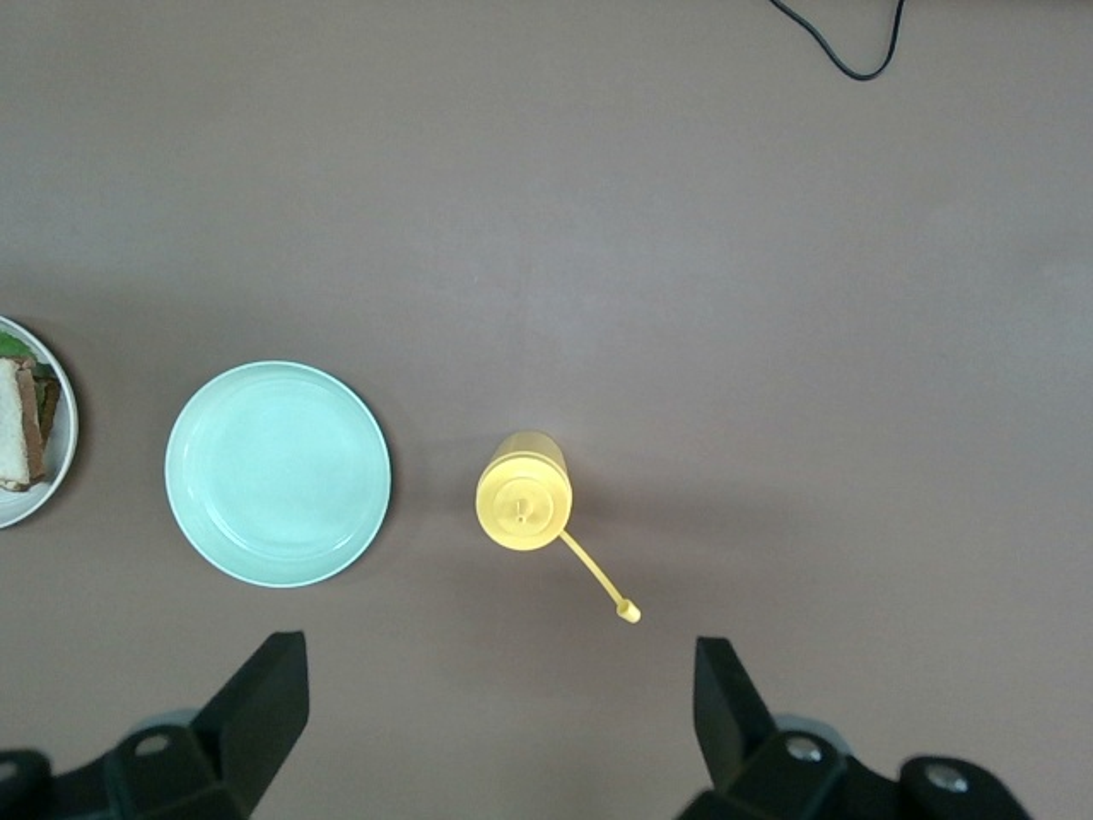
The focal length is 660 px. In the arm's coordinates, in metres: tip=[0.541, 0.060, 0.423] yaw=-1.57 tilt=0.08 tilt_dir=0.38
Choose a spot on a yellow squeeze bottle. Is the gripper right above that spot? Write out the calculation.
Yellow squeeze bottle: at (525, 491)
Where the gripper would land: (542, 489)
Error right in the image ≈ -0.010 m
Error up in the image ≈ -0.001 m
Image right, in the arm's axes = (cos(yaw), sin(yaw)) = (cos(-1.57), sin(-1.57)) = (0.001, -1.000)
Image up, in the arm's axes = (-sin(yaw), cos(yaw)) = (1.000, 0.001)
Move = error right * image right + error up * image up = -0.010 * (0.001, -1.000) + (-0.001) * (1.000, 0.001) = (-0.001, 0.010) m
Goal = tip + move = (0.541, 0.060) + (-0.001, 0.010) = (0.540, 0.070) m
Length of the move = sqrt((-0.001)^2 + 0.010^2) = 0.010 m
Lined up (within 0.02 m)? 0.010 < 0.02, so yes
